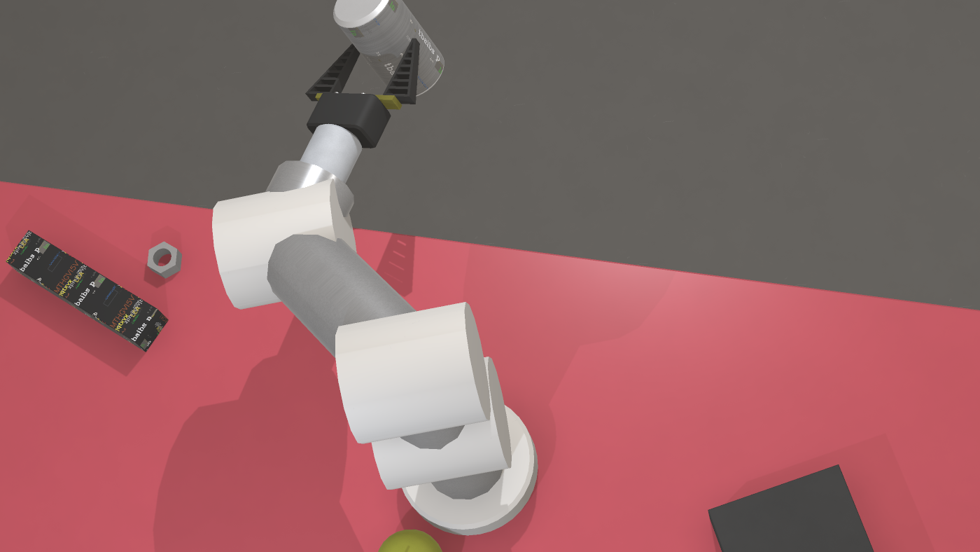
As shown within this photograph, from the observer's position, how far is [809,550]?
1696 millimetres

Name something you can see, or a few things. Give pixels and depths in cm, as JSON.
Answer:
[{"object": "nut", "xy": [160, 252], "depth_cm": 195.2}]

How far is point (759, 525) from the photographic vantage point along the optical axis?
1.711 metres

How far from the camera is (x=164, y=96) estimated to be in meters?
2.906

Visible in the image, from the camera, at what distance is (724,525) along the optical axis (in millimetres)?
1717

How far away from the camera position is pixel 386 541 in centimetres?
175.7

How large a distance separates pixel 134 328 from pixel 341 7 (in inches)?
16.16

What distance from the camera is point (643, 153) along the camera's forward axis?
273.4cm

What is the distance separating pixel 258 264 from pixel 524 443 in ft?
1.071

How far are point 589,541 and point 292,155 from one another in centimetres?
122.1

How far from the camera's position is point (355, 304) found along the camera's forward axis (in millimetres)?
1585

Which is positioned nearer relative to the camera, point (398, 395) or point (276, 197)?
point (398, 395)

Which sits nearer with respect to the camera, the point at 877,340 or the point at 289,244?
the point at 289,244

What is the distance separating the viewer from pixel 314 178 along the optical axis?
5.594 feet

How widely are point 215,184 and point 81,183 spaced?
0.225m

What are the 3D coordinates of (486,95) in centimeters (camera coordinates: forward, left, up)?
(281.2, 0.6, 28.3)

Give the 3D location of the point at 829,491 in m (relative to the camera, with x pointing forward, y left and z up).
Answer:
(1.712, -0.325, -0.206)

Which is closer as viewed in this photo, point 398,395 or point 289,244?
point 398,395
